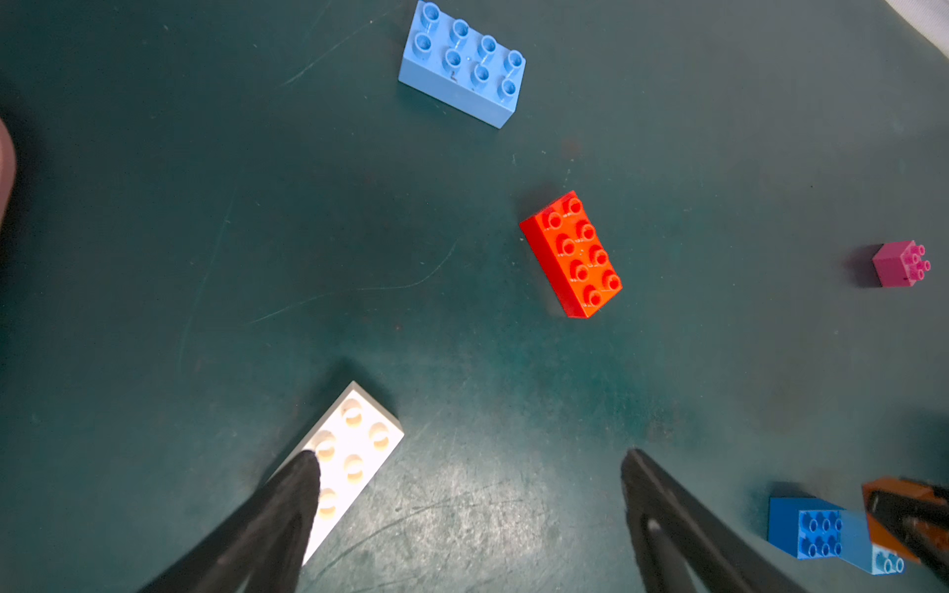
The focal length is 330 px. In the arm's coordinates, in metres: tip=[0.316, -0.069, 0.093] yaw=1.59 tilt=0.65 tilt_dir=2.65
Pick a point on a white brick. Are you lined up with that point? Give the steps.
White brick: pixel (359, 441)
Where the gripper would land if it went straight down: (416, 408)
Error right in the picture ≈ -0.028 m
Error up in the picture ≈ -0.006 m
Picture right, in the arm's axes = (cos(yaw), sin(yaw)) = (cos(1.59), sin(1.59)) = (-0.019, 1.000)
Picture up, in the arm's axes = (-sin(yaw), cos(yaw)) = (-1.000, -0.019)
Move = error right × picture right + error up × picture up = -0.028 × (-0.019, 1.000) + (-0.006) × (-1.000, -0.019) = (0.007, -0.028) m
Target = tip + move = (0.316, -0.069) + (0.007, -0.028) = (0.323, -0.097) m
Distance to move = √(0.007² + (-0.028)²) = 0.029 m
Lined up (within 0.02 m)? 0.029 ≥ 0.02, so no
